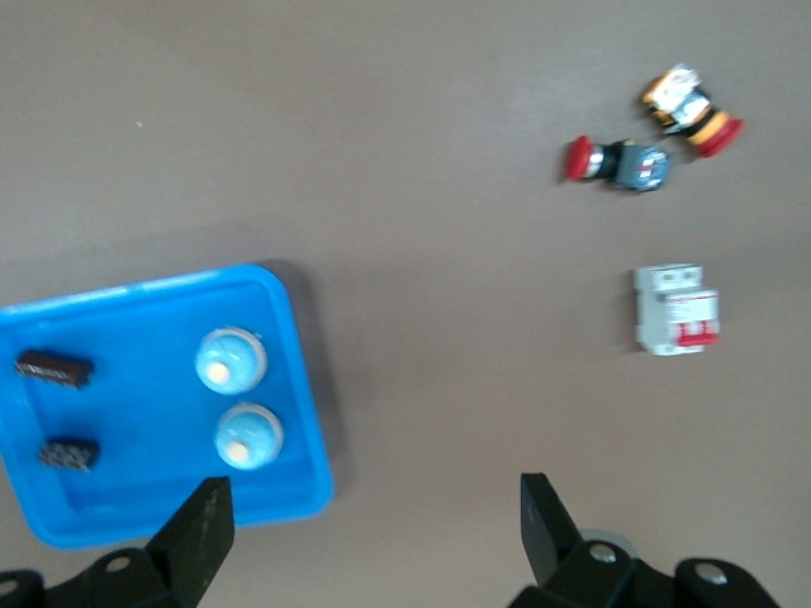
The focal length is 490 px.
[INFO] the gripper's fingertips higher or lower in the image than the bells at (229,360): Lower.
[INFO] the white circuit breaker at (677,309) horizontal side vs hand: Right.
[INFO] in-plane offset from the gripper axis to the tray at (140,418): Left: 26.8 cm; down: 9.9 cm.
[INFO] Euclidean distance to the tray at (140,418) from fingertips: 44.6 cm.
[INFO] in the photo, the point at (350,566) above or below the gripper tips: Below.
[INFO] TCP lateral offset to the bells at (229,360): Left: 15.3 cm.
